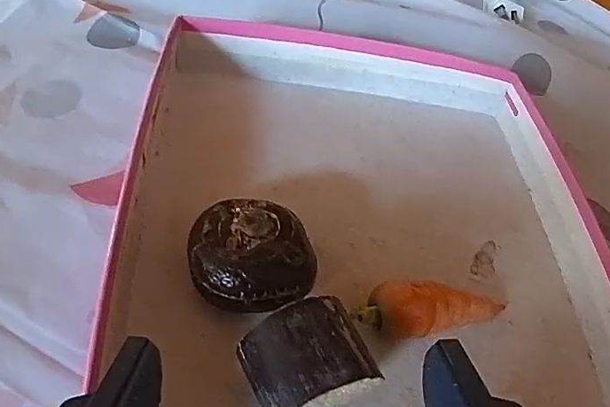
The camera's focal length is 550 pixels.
<question>If the arm picks up the dark round fruit seen at 251,255 and sets it down on the carrot, is its sideways motion in the image rightward?</question>
<answer>Yes</answer>
<question>If a scanner bar swept this photo starting at its right side, which would it pass over later, the carrot or the dark round fruit seen at 251,255?</question>
<answer>The dark round fruit</answer>
